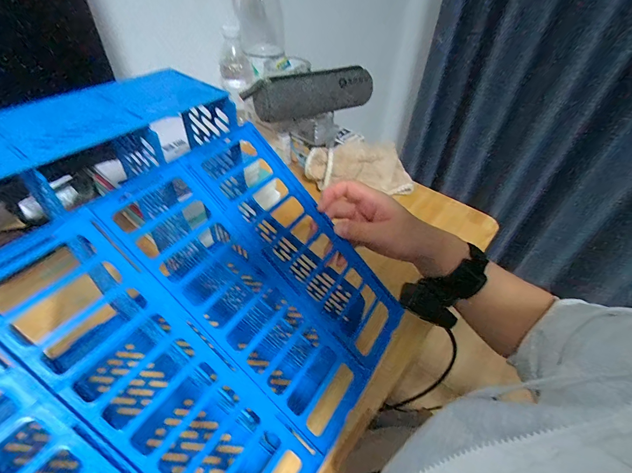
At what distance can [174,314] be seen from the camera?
9.03 inches

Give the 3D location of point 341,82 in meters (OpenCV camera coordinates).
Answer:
(0.042, -0.258, 0.548)

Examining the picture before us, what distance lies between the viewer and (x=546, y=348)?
30.0 cm

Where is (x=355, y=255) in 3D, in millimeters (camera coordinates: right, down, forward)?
(41, 19, 336)

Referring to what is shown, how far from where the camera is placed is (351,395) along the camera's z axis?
28.7 cm

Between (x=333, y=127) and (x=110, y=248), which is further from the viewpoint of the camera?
(x=333, y=127)

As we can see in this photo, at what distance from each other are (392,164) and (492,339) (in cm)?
34.2

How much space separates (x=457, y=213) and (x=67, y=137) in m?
0.550

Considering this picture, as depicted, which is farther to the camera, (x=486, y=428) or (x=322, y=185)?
(x=322, y=185)

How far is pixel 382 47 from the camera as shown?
133.9cm

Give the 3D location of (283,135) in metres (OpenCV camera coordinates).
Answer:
(-0.062, -0.194, 0.627)

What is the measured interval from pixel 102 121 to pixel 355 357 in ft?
0.938

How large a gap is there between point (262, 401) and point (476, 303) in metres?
0.262

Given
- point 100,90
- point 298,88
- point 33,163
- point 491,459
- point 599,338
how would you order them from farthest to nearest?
point 298,88, point 100,90, point 599,338, point 33,163, point 491,459

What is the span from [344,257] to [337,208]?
0.051 meters

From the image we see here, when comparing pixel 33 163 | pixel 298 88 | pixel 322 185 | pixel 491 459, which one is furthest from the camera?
pixel 322 185

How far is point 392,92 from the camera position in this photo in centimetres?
155.5

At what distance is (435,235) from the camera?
13.76 inches

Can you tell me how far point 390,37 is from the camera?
1267mm

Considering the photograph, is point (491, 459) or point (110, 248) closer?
point (491, 459)

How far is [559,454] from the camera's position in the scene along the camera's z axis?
0.521ft

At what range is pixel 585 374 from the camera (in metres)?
0.214

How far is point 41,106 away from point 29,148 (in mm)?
69
